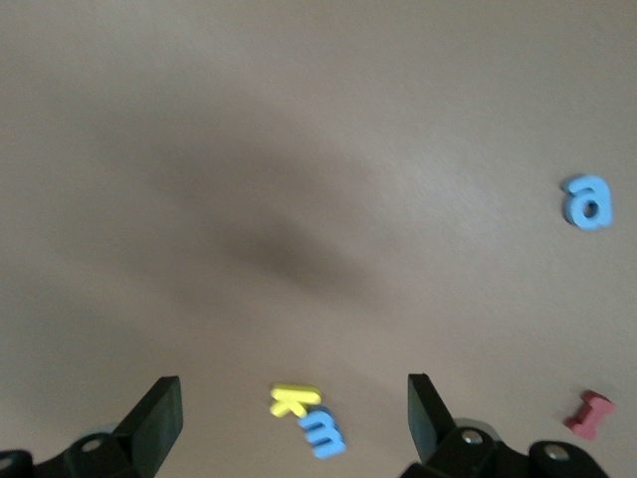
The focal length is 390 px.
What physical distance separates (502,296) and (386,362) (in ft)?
0.30

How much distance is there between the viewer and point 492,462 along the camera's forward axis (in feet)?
0.32

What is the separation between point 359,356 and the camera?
0.896 ft

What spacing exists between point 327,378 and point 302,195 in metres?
0.13

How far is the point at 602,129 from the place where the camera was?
235 mm

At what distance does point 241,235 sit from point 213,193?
33mm

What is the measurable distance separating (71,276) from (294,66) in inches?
8.45

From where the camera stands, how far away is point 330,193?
0.25m

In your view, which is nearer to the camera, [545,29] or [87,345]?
[545,29]

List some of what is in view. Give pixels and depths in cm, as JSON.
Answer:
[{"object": "yellow letter", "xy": [294, 399], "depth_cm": 27.6}, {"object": "red letter", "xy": [589, 413], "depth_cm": 26.7}]

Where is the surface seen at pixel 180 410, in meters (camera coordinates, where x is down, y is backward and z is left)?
(0.066, -0.149, 0.054)

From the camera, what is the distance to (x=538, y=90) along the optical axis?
23.3cm

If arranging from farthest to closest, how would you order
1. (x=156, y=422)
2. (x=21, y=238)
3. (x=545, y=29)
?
(x=21, y=238) > (x=545, y=29) > (x=156, y=422)

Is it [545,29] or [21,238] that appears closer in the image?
[545,29]

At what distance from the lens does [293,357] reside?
0.28 m

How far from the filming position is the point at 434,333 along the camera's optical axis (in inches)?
10.50

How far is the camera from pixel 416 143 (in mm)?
244

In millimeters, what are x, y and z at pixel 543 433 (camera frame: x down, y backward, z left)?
(140, -276, -161)
